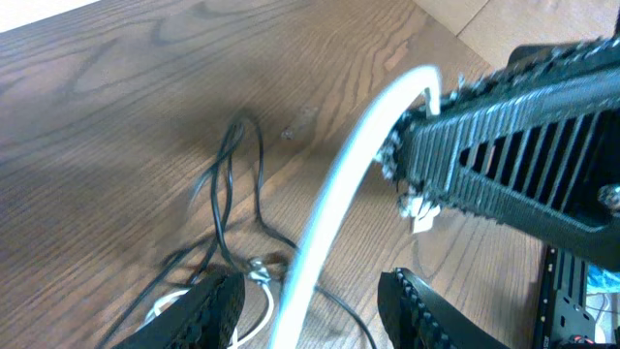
Report the point-to-point distance between the surface at (500, 109) and the surface at (542, 83). 1.5 centimetres
does the camera sit more than 20 centimetres from the surface at (251, 59)
(Y/N) Y
Could you estimate how far the surface at (318, 160) is from the camera? 42.6 centimetres
Of the surface at (349, 46) and the surface at (233, 247), which lies nearer to the camera? the surface at (233, 247)
How far are the surface at (251, 59) and the surface at (349, 46) from each other? 19.4 centimetres
Work out how far the surface at (223, 219) is from the camera's viewpoint. 34.5 centimetres
Estimate how far the surface at (233, 247) lies from the surface at (318, 160) in the physical scene. 16.1 centimetres
